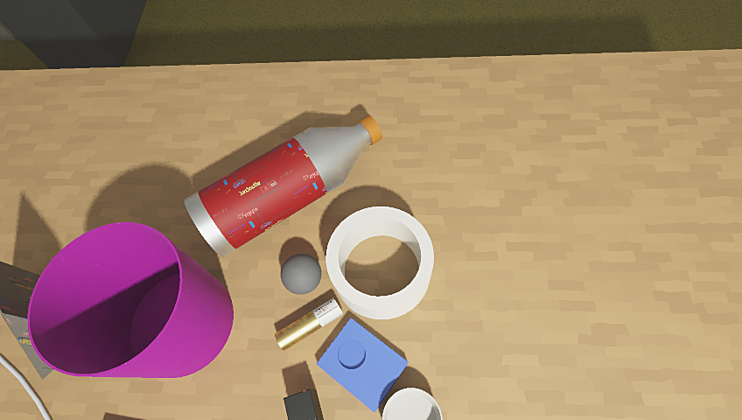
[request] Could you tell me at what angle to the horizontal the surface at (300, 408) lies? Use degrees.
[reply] Roughly 0 deg.
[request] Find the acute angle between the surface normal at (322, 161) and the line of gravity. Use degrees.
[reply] Roughly 36 deg.
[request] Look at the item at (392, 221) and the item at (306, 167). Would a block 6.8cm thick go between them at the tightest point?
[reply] No.
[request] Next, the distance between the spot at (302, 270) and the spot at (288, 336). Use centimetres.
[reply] Roughly 6.2cm.
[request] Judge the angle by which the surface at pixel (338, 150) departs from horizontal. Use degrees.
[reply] Roughly 43 deg.
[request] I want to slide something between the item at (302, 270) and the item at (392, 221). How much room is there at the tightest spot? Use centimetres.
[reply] Roughly 0.9cm.
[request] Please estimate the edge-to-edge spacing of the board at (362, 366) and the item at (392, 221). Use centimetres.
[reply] Roughly 0.8cm.
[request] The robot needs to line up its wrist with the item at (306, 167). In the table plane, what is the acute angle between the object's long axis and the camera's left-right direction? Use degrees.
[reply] Roughly 34 deg.
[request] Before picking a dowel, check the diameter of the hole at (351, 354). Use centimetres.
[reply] Roughly 2.6cm.
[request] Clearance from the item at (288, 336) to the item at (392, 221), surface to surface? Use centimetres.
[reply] Roughly 0.6cm.
